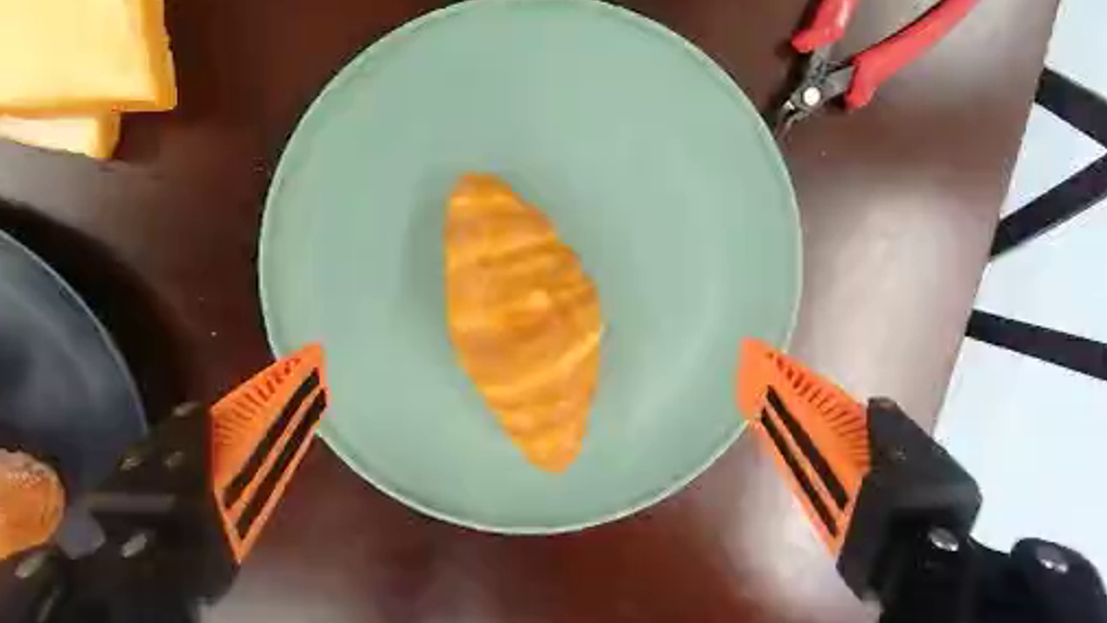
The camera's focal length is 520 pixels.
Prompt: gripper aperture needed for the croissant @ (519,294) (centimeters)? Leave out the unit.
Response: 6.6

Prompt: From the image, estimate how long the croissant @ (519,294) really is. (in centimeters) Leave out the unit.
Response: 12.7

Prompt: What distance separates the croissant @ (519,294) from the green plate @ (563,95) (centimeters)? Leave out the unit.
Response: 10.0

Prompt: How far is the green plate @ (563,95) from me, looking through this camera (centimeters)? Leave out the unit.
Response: 25.1

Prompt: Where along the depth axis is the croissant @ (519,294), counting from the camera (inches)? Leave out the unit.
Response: 8.7

